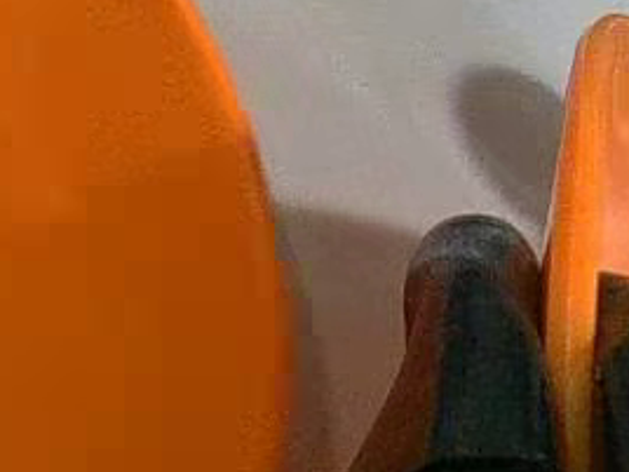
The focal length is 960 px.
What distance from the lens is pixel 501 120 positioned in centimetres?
32.9

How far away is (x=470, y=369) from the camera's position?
0.226ft

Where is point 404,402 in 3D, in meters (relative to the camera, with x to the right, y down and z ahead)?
(0.007, 0.012, 0.070)

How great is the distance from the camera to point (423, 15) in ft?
1.127

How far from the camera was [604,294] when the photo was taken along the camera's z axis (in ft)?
0.260

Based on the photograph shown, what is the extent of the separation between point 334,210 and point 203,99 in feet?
0.280

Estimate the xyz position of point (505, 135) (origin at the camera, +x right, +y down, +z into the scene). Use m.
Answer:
(0.067, -0.035, 0.326)

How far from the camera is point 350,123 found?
0.284 m

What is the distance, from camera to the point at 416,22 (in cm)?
33.9

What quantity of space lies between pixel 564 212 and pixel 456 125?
0.754ft

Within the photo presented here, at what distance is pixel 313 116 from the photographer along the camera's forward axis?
0.908 feet

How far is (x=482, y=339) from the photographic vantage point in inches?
2.82

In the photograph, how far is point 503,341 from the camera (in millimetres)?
72

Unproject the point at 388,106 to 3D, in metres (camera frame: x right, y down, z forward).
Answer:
(0.024, -0.040, 0.299)
